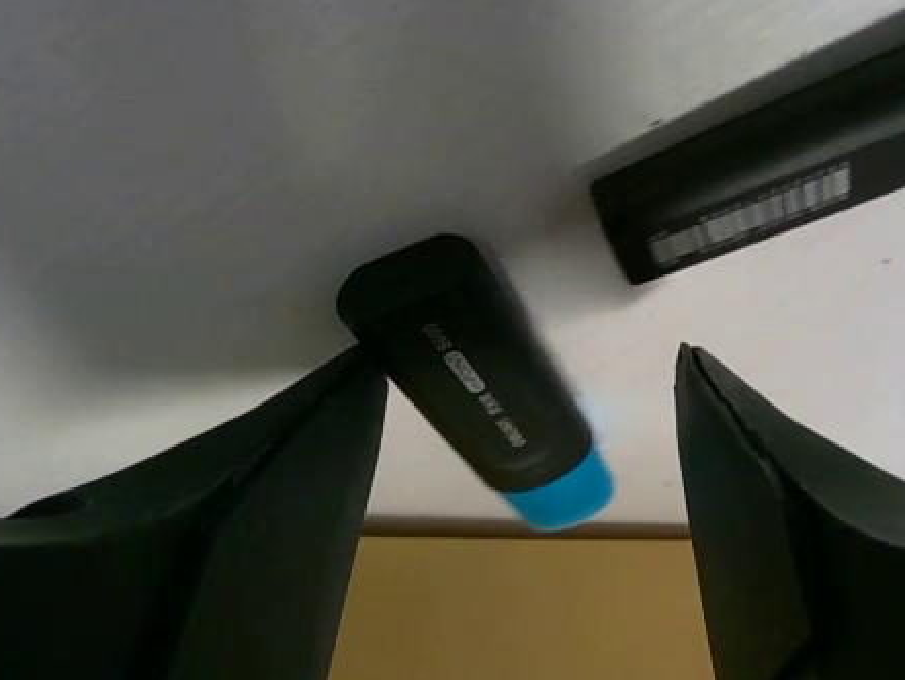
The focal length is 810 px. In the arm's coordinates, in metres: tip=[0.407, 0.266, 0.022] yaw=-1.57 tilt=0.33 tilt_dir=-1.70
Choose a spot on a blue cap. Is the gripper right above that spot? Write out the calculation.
Blue cap: pixel (564, 494)
Spot straight below the gripper: (527, 359)
Gap right in the image ≈ 0.004 m
Gap up in the image ≈ -0.045 m
Image right, in the arm's axes = (cos(yaw), sin(yaw)) = (cos(-1.57), sin(-1.57)) = (0.001, -1.000)
Image up, in the arm's axes = (-sin(yaw), cos(yaw)) = (1.000, 0.001)
Move = gap right × image right + gap up × image up = 0.004 × (0.001, -1.000) + (-0.045) × (1.000, 0.001) = (-0.045, -0.004) m
Goal = tip + move = (0.407, 0.266) + (-0.045, -0.004) = (0.362, 0.262) m
Length of the move = √((-0.045)² + (-0.004)²) = 0.045 m
Lined up (within 0.02 m)? 0.045 ≥ 0.02, so no
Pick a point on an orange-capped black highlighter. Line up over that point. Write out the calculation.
Orange-capped black highlighter: pixel (848, 136)
Spot straight below the gripper: (527, 359)
Gap right in the image ≈ 0.049 m
Gap up in the image ≈ 0.047 m
Image right, in the arm's axes = (cos(yaw), sin(yaw)) = (cos(-1.57), sin(-1.57)) = (0.001, -1.000)
Image up, in the arm's axes = (-sin(yaw), cos(yaw)) = (1.000, 0.001)
Move = gap right × image right + gap up × image up = 0.049 × (0.001, -1.000) + 0.047 × (1.000, 0.001) = (0.047, -0.049) m
Goal = tip + move = (0.407, 0.266) + (0.047, -0.049) = (0.454, 0.217) m
Length of the move = √(0.047² + (-0.049)²) = 0.068 m
Lined up already (within 0.02 m)? 0.068 ≥ 0.02, so no
